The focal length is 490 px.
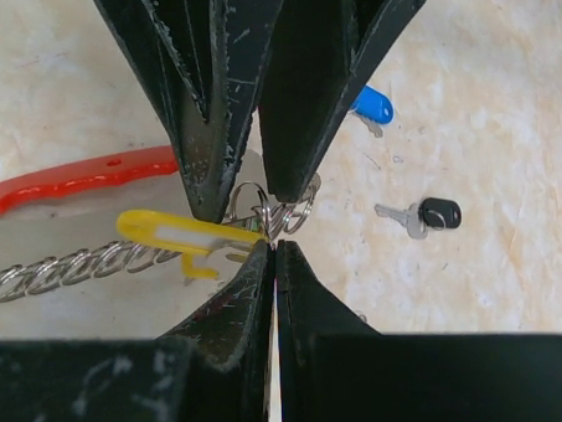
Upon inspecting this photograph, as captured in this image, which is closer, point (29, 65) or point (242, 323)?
point (242, 323)

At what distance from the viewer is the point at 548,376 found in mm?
33

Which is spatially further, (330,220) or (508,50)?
(508,50)

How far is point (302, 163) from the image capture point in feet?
0.48

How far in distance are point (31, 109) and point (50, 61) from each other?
0.083 ft

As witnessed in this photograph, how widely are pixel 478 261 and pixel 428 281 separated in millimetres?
63

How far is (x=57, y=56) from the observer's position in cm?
22.9

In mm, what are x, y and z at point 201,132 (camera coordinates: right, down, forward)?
(-21, -21, 132)

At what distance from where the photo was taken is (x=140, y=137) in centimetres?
24.9

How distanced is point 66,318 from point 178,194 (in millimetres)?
79

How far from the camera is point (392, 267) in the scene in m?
0.34

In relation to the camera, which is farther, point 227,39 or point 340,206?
point 340,206

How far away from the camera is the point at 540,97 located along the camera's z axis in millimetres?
467

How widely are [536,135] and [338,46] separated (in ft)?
1.34

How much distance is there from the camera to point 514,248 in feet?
1.39

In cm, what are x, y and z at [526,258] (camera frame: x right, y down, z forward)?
(22.1, 4.3, 43.3)

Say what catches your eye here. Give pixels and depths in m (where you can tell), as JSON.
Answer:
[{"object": "black key", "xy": [437, 212], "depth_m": 0.356}, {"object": "metal chain", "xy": [20, 282]}, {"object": "yellow key", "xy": [170, 228], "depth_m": 0.152}, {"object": "blue key", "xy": [375, 108], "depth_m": 0.335}]

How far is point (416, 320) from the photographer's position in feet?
1.15
